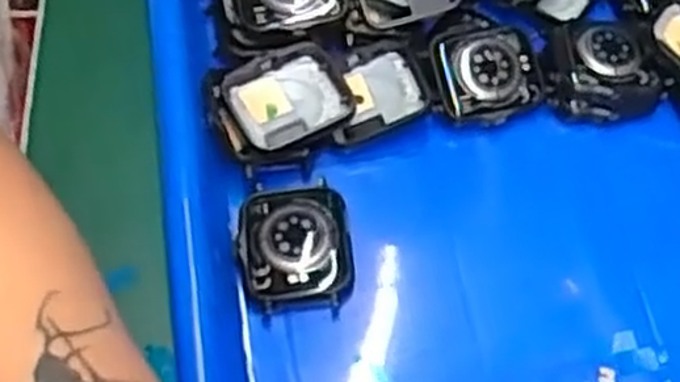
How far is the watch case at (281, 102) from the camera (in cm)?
35.1
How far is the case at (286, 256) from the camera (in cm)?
32.8
